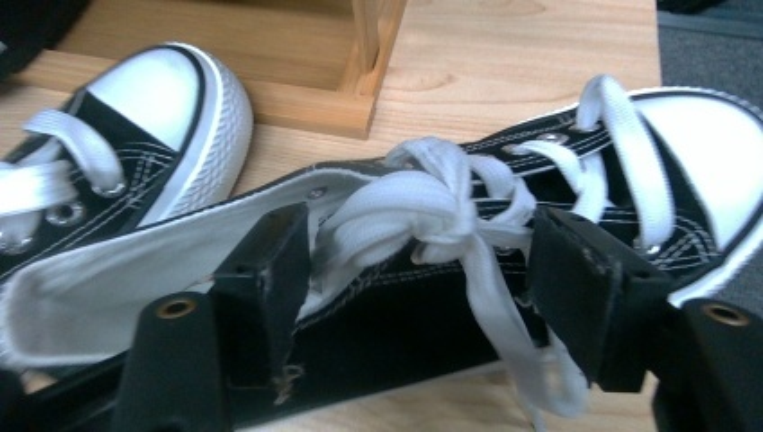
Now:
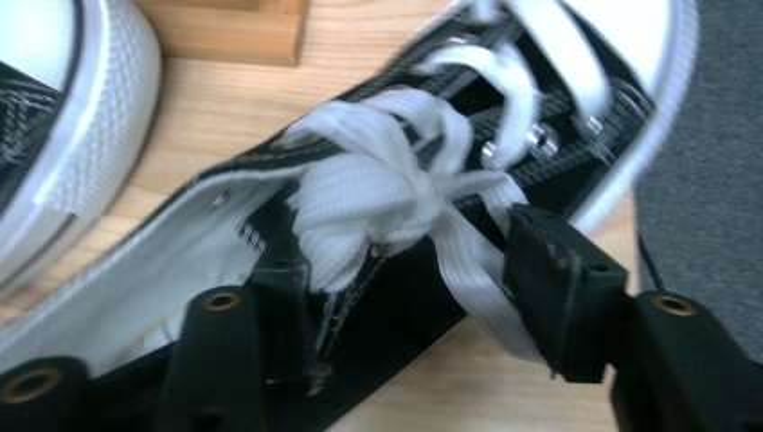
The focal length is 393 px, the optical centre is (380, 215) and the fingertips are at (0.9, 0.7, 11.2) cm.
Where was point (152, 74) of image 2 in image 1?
[245, 139]
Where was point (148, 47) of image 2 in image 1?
[246, 117]
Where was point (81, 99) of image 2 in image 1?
[193, 158]
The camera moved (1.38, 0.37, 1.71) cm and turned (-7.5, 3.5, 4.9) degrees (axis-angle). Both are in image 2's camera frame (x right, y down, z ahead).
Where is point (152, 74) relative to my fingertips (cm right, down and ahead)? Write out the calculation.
Match in image 1: (245, 139)
Lens distortion: small
Without the rotation = (245, 139) rotated by (7.5, -3.5, -4.9) degrees = (204, 95)
Disparity in x = 204 - 152 = 52 px
Pixels from centre = 204 - 380 = -176 px
Depth = (focal length × move right - pixels from centre × move ahead) / disparity = (393 × 1.38 - (-176) × 1.71) / 52 = (542.34 - (-300.96)) / 52 = 843.3 / 52 = 16.2 cm
Right of the camera = (x - centre x) × depth / focal length = (152 - 380) × 16.2 / 393 = -9.4 cm
Down from the camera = (y - centre y) × depth / focal length = (74 - 215) × 16.2 / 393 = -5.8 cm
Offset = (right, down, depth) - fingertips = (-9.4, -5.8, 16.2) - (0.9, 0.7, 11.2) = (-10.3, -6.5, 5.0) cm
Between the fingers? no
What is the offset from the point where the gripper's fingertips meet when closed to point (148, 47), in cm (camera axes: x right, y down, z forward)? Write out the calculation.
Match in image 1: (246, 117)
Lens distortion: small
Without the rotation = (246, 117) rotated by (7.5, -3.5, -4.9) degrees = (202, 71)
Disparity in x = 202 - 148 = 54 px
Pixels from centre = 202 - 380 = -178 px
Depth = (focal length × move right - pixels from centre × move ahead) / disparity = (393 × 1.38 - (-178) × 1.71) / 54 = (542.34 - (-304.38)) / 54 = 846.72 / 54 = 15.7 cm
Right of the camera ≈ -9.4 cm
Down from the camera ≈ -6.8 cm
Offset = (right, down, depth) - fingertips = (-9.4, -6.8, 15.7) - (0.9, 0.7, 11.2) = (-10.3, -7.5, 4.5) cm
Between the fingers? no
